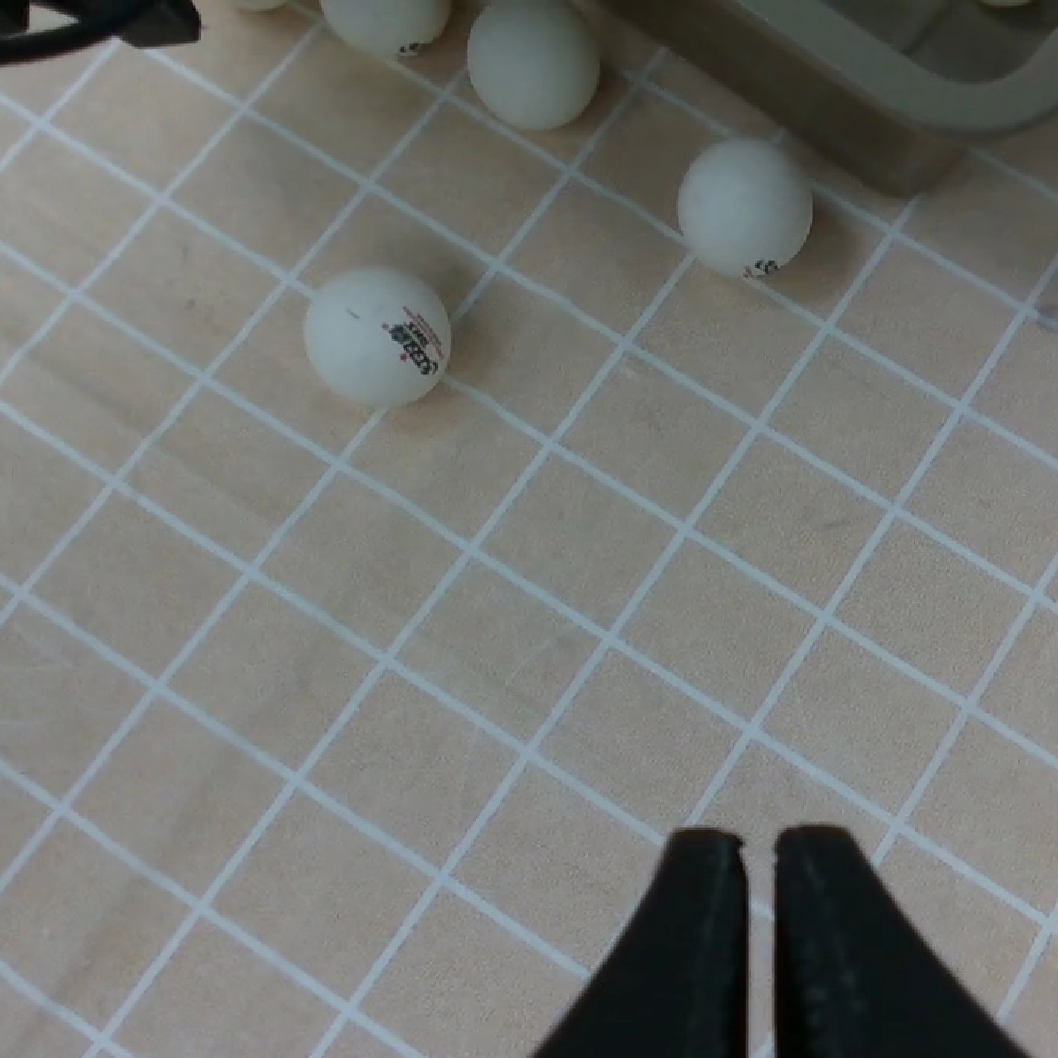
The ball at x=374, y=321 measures 3.9 centimetres across.
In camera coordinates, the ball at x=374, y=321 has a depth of 37.3 centimetres.
